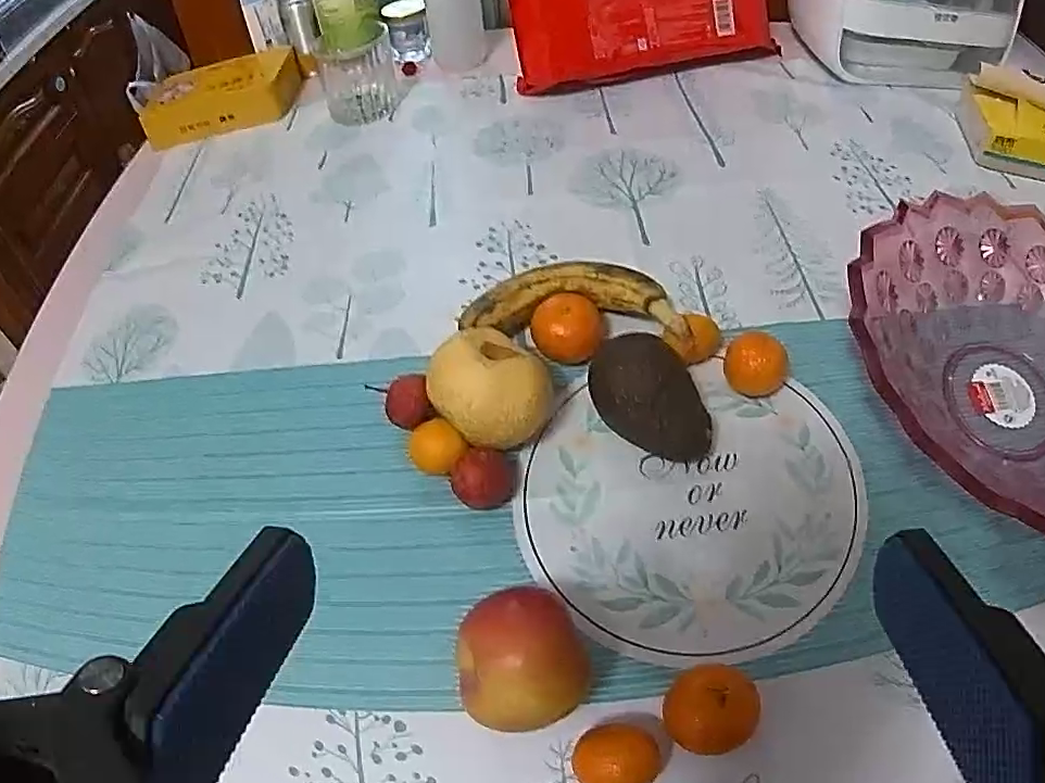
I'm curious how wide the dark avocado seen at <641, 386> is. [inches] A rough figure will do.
2 in
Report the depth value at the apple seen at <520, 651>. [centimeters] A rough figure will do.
26 cm
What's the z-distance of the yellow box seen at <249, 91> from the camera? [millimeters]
618 mm
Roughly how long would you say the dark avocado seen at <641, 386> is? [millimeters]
77 mm
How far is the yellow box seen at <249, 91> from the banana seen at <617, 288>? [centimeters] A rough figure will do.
49 cm
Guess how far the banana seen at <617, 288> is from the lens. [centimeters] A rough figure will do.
43 cm
